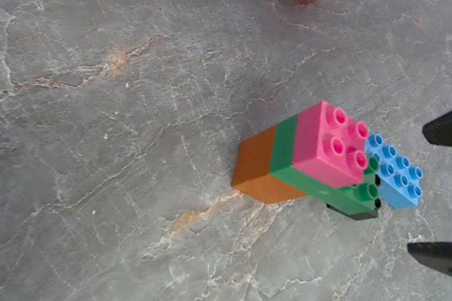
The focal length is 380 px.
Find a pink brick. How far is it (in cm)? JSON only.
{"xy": [330, 137], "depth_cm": 19.9}
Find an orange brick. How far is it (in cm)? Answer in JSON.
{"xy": [254, 182], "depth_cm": 23.7}
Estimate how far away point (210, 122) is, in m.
0.26
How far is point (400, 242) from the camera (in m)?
0.31
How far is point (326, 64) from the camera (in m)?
0.34
